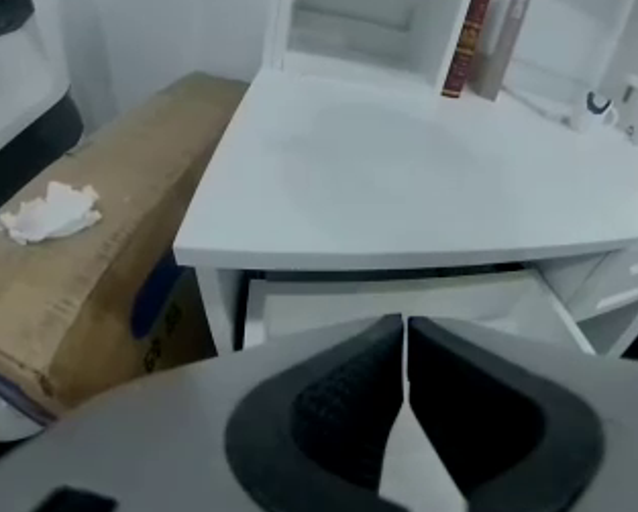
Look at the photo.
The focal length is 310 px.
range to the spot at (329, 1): 510 millimetres
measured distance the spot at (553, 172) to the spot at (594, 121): 358 millimetres
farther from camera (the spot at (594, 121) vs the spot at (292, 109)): The spot at (594, 121)
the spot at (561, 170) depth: 304 millimetres
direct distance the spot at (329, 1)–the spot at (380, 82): 284 millimetres
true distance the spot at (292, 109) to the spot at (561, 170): 348 millimetres
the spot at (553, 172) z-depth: 293 millimetres
